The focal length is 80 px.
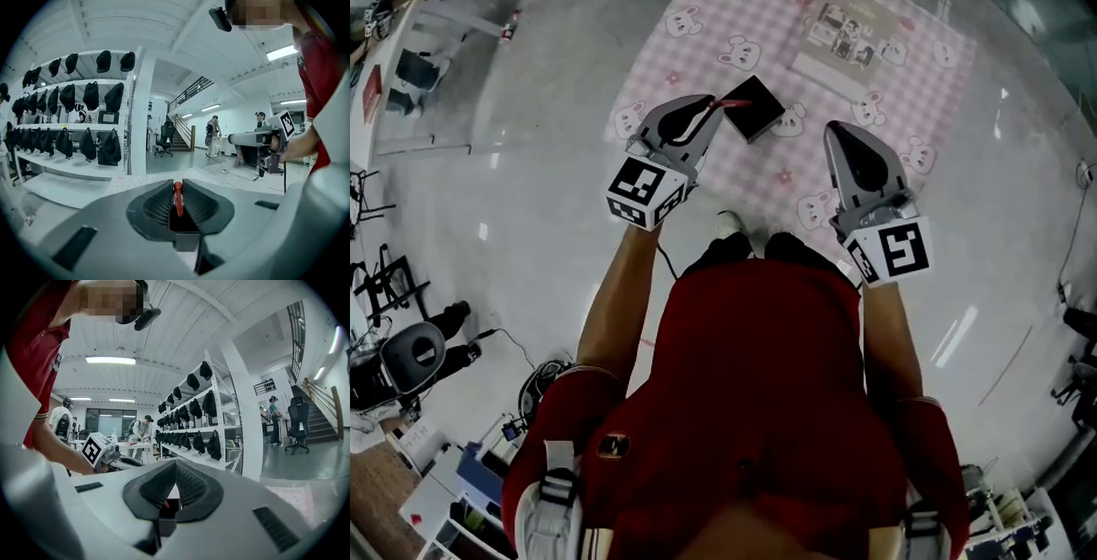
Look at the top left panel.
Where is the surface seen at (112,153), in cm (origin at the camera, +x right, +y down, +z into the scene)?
(-49.5, 10.7, 55.1)

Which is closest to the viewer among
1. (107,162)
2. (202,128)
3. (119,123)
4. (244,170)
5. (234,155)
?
(119,123)

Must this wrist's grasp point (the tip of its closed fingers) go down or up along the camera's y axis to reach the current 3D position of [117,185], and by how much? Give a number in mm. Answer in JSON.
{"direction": "down", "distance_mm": 216}

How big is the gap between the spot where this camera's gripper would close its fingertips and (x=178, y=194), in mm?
24

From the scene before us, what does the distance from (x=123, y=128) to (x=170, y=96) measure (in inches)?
228.15

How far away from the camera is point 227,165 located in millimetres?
2331

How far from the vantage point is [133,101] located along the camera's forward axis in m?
1.069

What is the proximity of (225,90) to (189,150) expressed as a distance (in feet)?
10.055

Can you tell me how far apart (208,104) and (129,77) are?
451.4cm

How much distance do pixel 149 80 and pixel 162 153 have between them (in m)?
2.136

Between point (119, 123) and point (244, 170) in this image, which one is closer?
point (119, 123)

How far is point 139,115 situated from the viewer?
114.1 cm

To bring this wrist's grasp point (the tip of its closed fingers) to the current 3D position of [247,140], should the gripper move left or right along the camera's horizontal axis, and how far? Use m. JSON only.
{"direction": "right", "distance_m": 0.154}

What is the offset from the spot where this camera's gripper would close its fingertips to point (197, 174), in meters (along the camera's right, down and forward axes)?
(0.163, 0.226, 0.510)

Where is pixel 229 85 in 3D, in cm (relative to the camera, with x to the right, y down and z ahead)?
(179.1, -181.4, 215.0)

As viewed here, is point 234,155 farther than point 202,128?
No

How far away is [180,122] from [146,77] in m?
4.008

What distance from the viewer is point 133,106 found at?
1.071 meters

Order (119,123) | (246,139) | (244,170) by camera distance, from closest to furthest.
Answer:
1. (246,139)
2. (119,123)
3. (244,170)

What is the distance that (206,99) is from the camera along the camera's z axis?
3.742 metres

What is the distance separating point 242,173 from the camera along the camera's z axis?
5.958 feet

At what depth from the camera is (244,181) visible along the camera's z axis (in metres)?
1.411

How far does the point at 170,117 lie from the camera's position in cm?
582.6

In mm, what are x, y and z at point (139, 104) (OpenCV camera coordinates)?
(-538, -533, 1124)

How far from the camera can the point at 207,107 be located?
4.347 m

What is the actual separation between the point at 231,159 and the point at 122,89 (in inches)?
135.94

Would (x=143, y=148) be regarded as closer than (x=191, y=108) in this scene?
Yes
